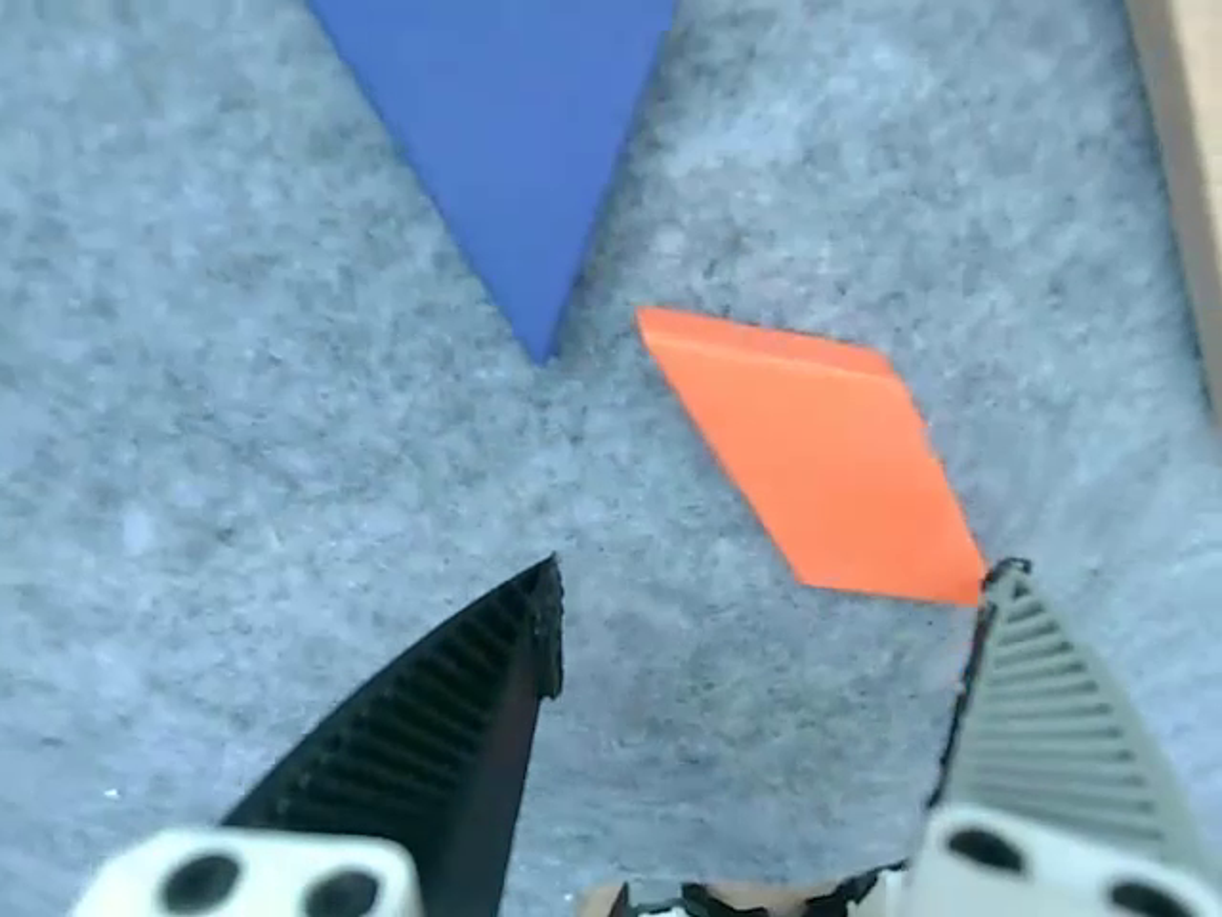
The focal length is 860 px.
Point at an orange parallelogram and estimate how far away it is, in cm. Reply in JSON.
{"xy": [808, 419], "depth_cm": 11.0}
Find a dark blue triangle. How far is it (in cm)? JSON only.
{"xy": [506, 96], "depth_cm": 8.7}
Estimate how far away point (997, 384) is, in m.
0.120
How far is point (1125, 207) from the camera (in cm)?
10.6
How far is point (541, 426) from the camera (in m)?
0.120
